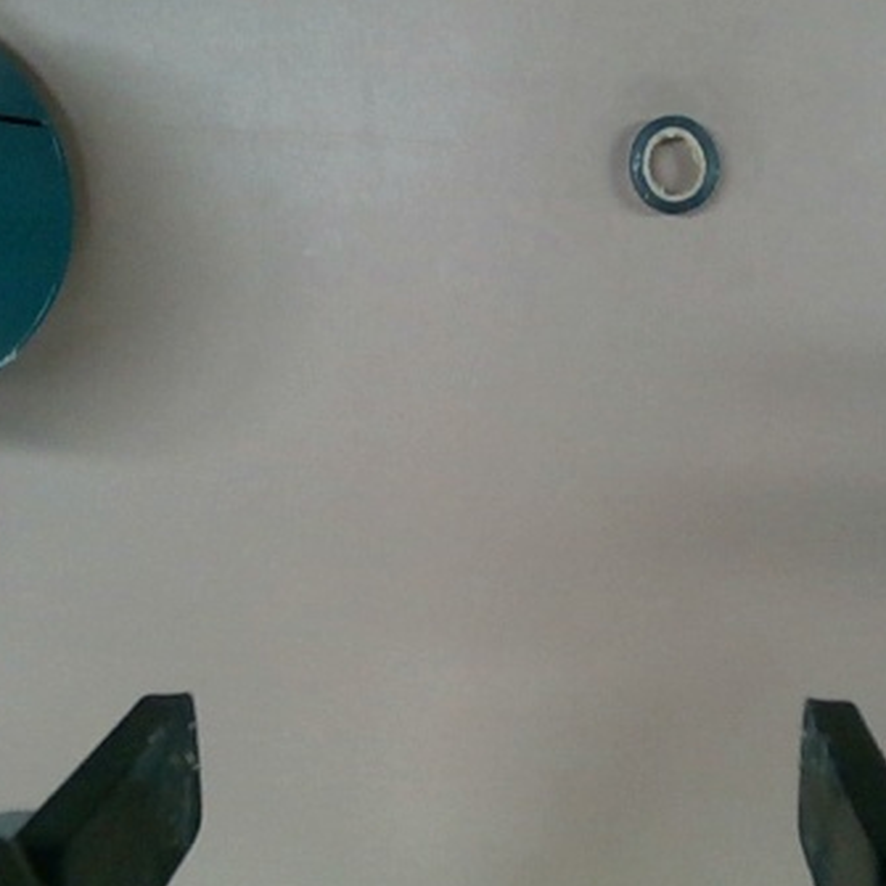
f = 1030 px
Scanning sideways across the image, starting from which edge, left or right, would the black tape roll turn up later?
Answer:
Left.
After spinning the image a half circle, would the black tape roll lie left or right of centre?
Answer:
Left.
